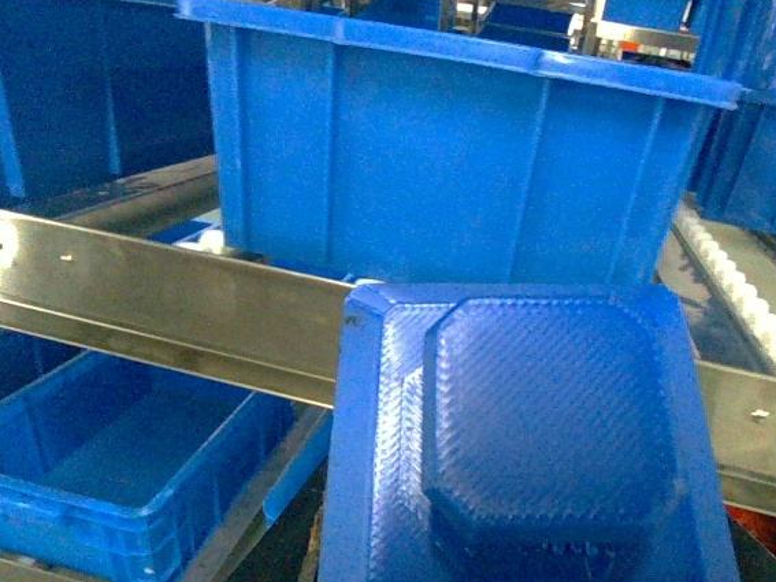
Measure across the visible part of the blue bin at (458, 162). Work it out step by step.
True size ≈ 29.8 cm
Edges: (215, 124), (678, 198)
Size in pixels = √((678 − 215)² + (198 − 124)²) = 469 px
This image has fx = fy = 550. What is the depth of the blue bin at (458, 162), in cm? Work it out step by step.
Depth = focal length × true size ÷ size in pixels = 550 × 29.8 ÷ 469 = 34.9 cm
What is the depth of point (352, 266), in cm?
38.9
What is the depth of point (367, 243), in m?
0.38
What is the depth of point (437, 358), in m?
0.07
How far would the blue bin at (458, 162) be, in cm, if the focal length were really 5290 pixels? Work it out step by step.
Depth = focal length × true size ÷ size in pixels = 5290 × 29.8 ÷ 469 = 336.1 cm
